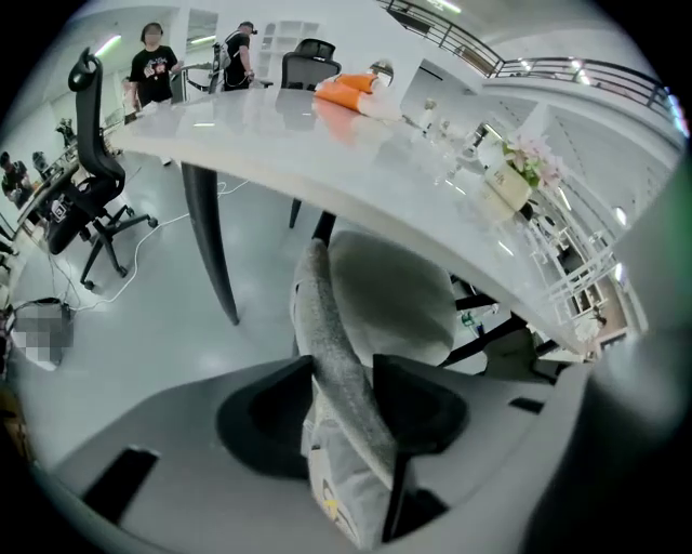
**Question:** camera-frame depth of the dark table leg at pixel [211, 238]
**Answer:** 220 mm

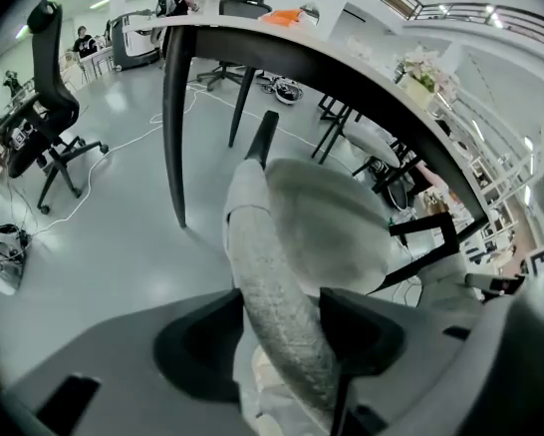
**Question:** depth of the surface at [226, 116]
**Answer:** 1163 mm

